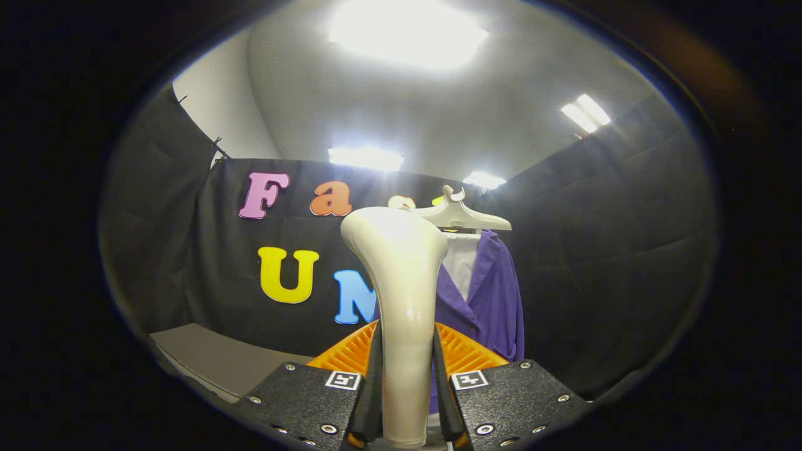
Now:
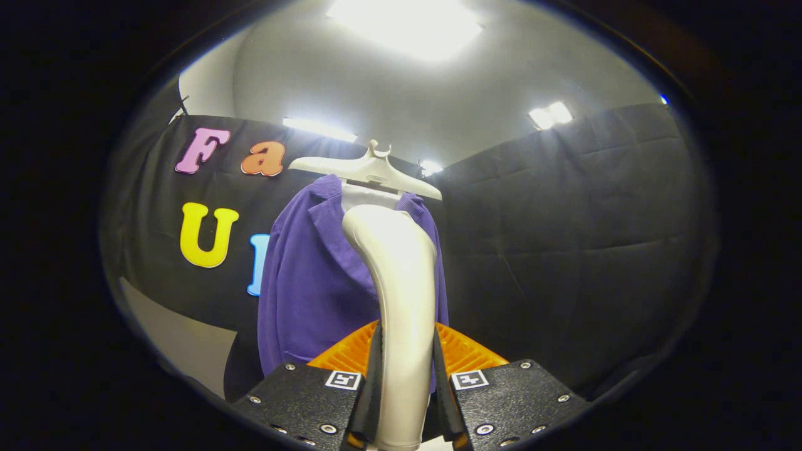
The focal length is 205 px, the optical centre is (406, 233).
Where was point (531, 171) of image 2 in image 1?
[580, 182]
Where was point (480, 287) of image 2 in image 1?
[549, 297]
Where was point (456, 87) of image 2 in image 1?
[486, 98]
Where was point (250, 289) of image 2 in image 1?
[338, 319]
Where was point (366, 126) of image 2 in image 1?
[412, 149]
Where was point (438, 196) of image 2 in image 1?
[508, 227]
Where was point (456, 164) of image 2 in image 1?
[512, 180]
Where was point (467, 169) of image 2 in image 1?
[524, 185]
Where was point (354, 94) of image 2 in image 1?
[392, 120]
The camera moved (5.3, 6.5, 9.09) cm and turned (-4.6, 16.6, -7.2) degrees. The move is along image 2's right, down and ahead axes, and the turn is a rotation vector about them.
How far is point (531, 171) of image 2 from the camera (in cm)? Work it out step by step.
Same point in image 1: (580, 182)
Lens distortion: too large to triangulate
Depth by eye ≈ 68.1 cm
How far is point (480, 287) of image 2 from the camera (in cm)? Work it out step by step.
Same point in image 1: (549, 297)
Lens distortion: too large to triangulate
Depth by eye ≈ 75.8 cm
